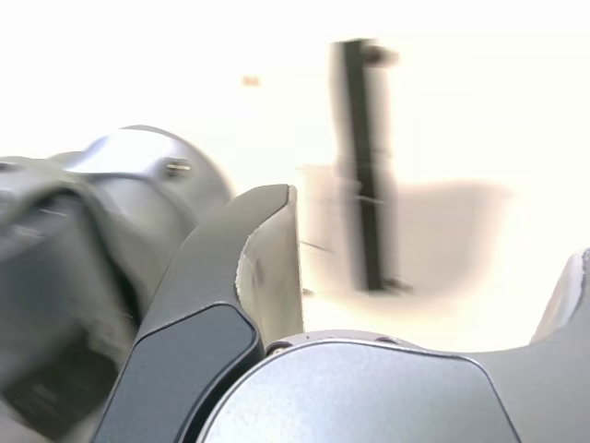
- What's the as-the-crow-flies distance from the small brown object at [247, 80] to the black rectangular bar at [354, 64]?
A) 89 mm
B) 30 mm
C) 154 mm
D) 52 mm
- D
